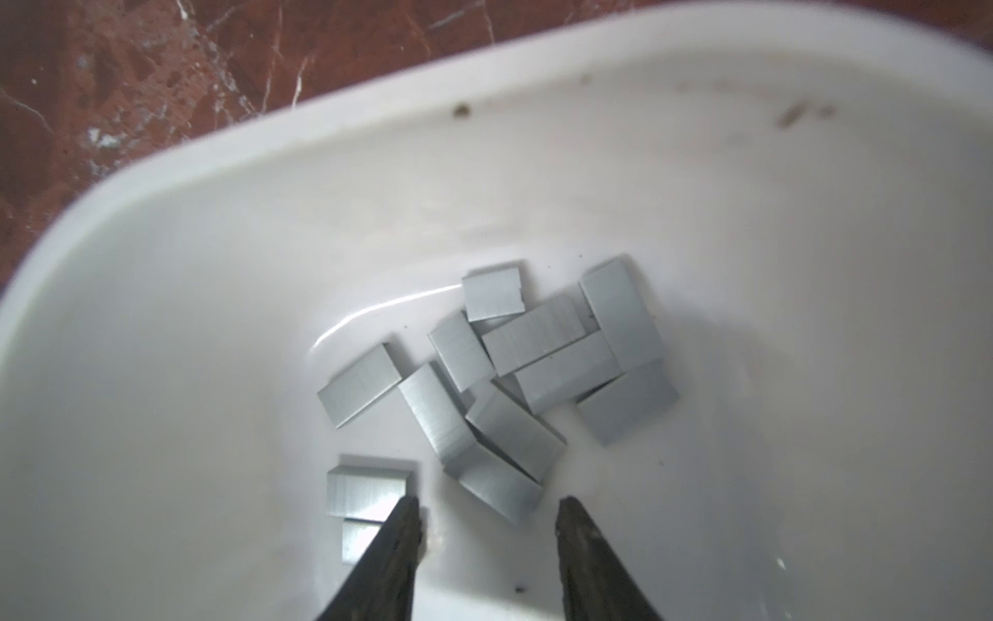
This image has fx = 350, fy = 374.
**Question:** Where is the small flat grey metal strips @ (537, 366) relative to my fingertips, in my own frame? A rough figure will do. Answer in a sentence.
**Answer:** Shift 2cm right, 3cm up and 2cm forward.

